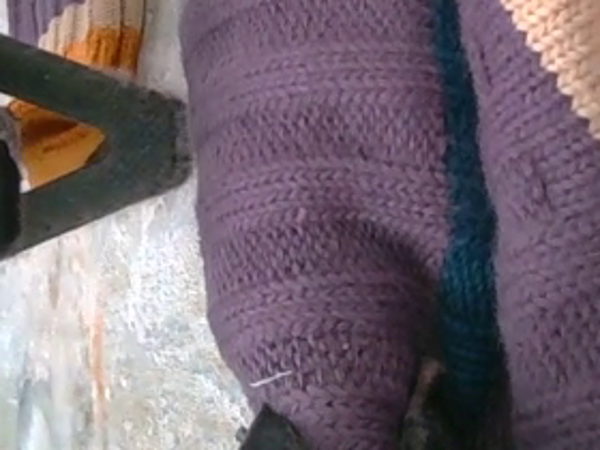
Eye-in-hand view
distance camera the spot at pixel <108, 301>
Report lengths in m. 0.220
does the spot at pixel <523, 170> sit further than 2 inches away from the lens yes
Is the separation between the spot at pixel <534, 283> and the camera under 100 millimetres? yes
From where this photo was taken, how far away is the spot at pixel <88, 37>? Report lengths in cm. 20.4
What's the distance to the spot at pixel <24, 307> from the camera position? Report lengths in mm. 281
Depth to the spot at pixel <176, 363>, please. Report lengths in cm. 18.4
